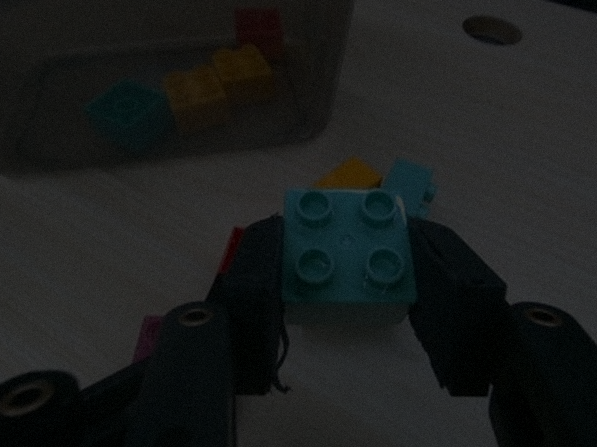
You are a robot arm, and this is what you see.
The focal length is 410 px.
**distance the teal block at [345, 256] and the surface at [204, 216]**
around 13.0 cm

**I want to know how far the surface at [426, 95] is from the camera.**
around 27.8 cm

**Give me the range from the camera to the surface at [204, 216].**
around 21.4 cm

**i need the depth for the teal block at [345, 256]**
around 10.0 cm

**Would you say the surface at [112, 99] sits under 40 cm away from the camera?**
yes

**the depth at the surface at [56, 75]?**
around 17.8 cm

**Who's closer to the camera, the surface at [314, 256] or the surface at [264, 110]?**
the surface at [314, 256]

